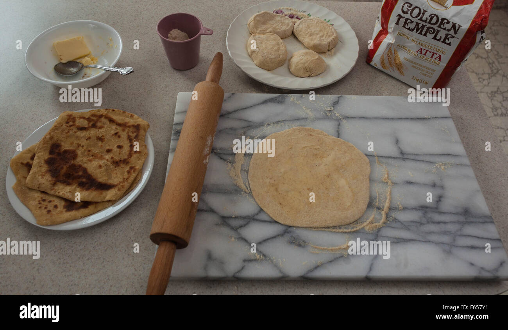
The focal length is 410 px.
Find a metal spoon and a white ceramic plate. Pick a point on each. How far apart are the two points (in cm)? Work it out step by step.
Metal spoon: at (79, 67), depth ≈ 72.4 cm
White ceramic plate: at (93, 216), depth ≈ 56.4 cm
Offset in the image plane ≈ 26.1 cm
Depth offset = 72.4 - 56.4 = 16.0 cm
Distance = √(offset in the image plane² + depth offset²) = √(26.1² + 16.0²) = 30.6 cm
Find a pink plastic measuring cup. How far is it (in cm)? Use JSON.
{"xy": [185, 47], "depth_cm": 71.4}
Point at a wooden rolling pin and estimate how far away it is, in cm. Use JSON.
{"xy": [185, 177], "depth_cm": 56.4}
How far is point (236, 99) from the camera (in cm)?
70.5
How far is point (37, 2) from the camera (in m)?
0.885
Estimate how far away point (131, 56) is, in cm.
78.6
